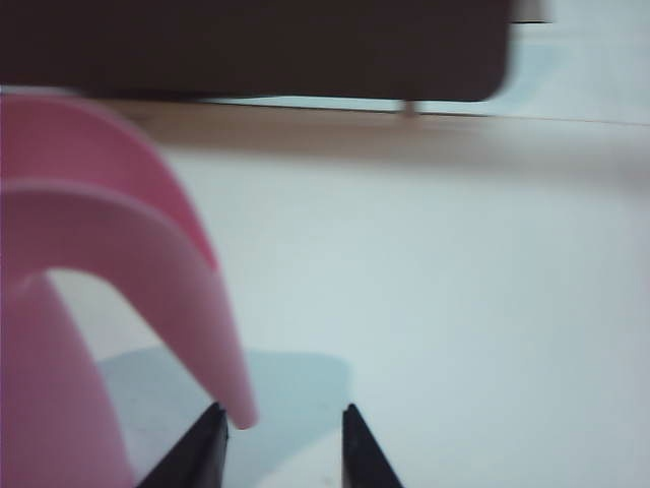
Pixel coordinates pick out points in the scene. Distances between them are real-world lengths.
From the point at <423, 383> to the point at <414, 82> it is 0.322 metres.
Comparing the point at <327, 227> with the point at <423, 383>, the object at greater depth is the point at <327, 227>.
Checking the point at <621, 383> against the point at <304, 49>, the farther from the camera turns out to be the point at <304, 49>.
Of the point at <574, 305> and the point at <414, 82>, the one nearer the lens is the point at <574, 305>.
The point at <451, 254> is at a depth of 0.355 metres.
